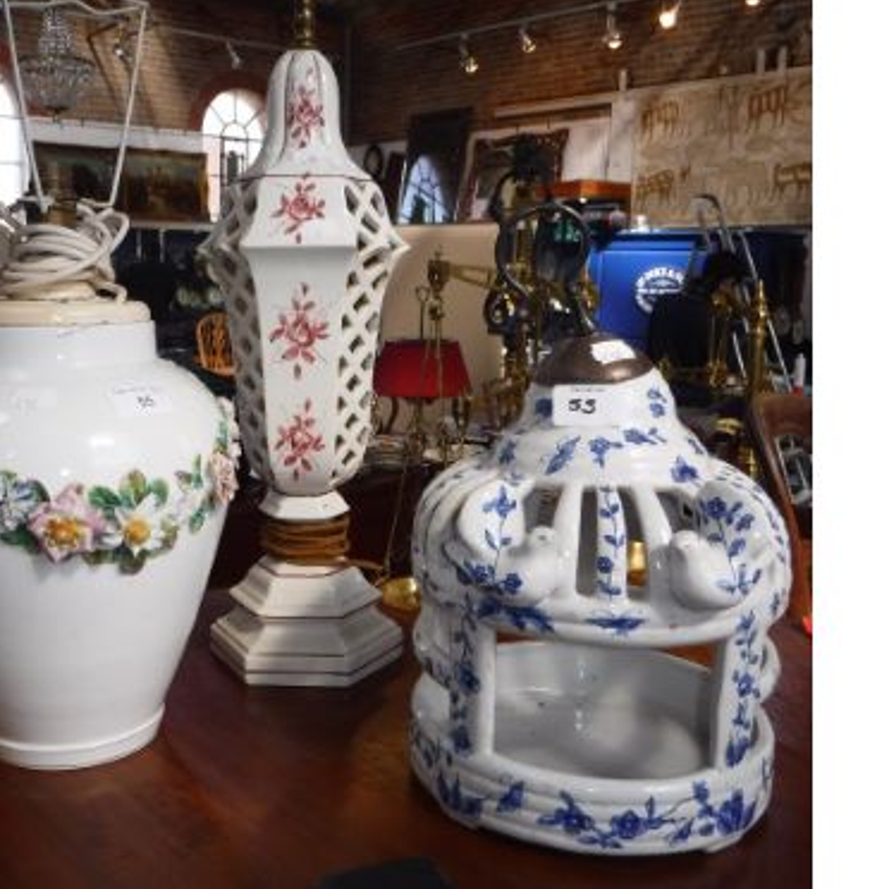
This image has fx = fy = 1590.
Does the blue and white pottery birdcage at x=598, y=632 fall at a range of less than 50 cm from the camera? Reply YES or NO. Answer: NO
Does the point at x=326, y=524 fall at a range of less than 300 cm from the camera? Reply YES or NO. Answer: YES
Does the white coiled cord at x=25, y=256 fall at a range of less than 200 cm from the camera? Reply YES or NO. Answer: YES
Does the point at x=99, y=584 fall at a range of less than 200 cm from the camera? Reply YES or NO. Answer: YES
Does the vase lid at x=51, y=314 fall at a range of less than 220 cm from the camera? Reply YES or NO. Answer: YES
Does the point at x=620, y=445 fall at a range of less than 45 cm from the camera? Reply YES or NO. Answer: NO
